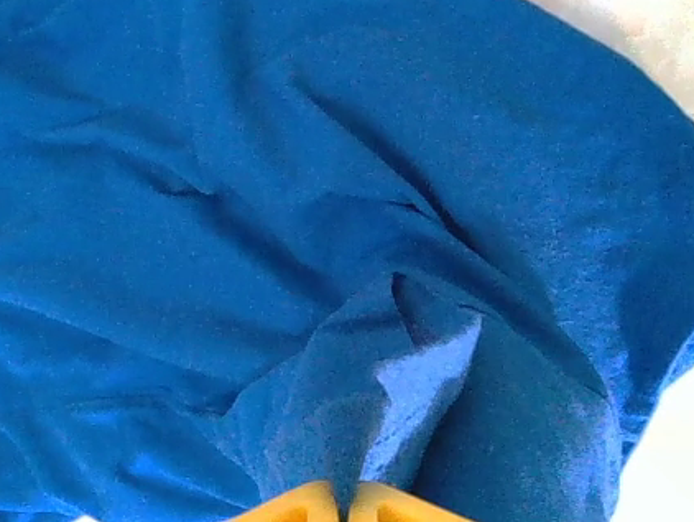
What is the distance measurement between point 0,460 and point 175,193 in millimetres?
202

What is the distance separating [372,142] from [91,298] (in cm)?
17.8

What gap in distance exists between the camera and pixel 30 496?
1.207ft

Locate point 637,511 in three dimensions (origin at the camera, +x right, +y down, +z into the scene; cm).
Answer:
(11.1, 9.6, 24.7)

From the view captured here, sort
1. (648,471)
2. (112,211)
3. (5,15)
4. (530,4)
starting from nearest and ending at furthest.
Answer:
(648,471), (530,4), (112,211), (5,15)

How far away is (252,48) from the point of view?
0.316 m

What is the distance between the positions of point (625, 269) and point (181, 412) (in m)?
0.213

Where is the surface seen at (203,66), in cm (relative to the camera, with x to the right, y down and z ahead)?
(-7.0, -9.4, 31.3)

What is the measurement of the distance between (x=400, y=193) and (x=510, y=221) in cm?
4.6

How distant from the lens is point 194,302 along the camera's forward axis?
0.318 meters

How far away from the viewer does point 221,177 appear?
319 millimetres

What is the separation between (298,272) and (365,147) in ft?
0.209

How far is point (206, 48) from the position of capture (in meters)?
0.314

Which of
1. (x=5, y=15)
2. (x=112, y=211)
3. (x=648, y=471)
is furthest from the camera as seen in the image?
(x=5, y=15)

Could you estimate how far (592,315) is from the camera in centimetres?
23.8

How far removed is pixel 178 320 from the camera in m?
0.319

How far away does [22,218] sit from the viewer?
0.394 metres

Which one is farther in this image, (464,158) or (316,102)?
(316,102)

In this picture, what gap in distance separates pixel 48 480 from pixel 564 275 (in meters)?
0.301

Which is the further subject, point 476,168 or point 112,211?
point 112,211

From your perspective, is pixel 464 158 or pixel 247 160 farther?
pixel 247 160

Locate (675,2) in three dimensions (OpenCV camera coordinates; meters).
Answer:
(0.133, -0.104, 0.264)

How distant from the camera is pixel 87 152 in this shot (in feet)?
1.230
